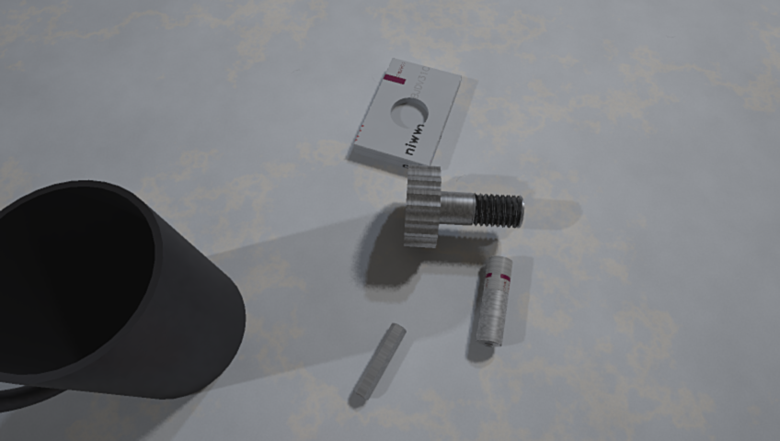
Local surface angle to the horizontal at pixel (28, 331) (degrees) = 90
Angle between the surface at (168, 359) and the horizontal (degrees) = 90
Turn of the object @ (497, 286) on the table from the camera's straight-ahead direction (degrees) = 15
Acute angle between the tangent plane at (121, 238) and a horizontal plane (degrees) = 90
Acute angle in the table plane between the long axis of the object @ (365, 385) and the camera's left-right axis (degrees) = 60
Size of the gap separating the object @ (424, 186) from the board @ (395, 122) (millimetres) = 14
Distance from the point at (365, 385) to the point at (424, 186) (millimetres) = 111
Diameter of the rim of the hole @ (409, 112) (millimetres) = 26
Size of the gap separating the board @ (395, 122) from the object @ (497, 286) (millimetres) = 70
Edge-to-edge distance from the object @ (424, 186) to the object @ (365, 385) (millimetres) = 44
